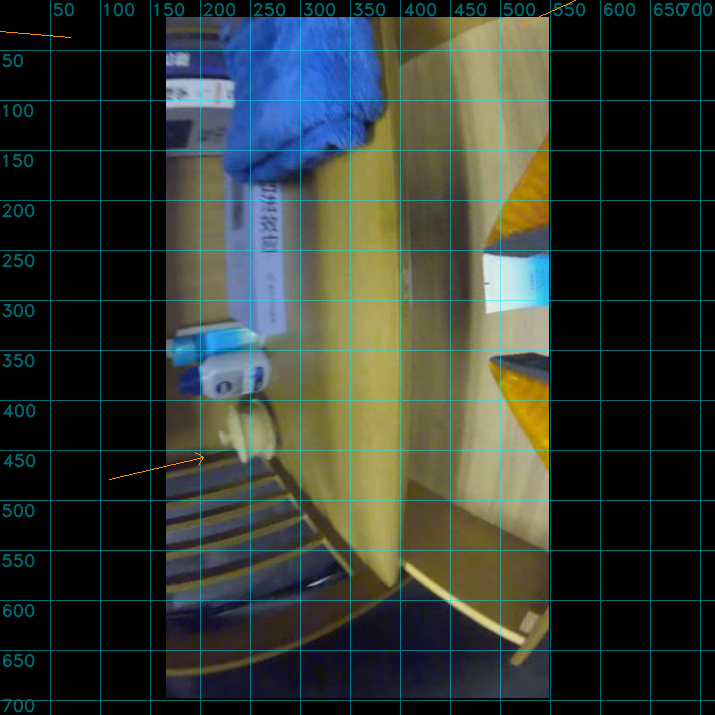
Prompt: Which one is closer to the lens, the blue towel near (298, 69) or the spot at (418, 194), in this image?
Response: The blue towel near (298, 69)

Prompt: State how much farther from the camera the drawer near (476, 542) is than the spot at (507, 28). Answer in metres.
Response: About 0.133 m

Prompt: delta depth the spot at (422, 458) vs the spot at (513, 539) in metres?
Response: About 0.102 m

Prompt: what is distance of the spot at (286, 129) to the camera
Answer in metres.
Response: About 0.173 m

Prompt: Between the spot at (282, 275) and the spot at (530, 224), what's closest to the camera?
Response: The spot at (530, 224)

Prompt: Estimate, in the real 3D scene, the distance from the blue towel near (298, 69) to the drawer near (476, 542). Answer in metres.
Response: About 0.420 m

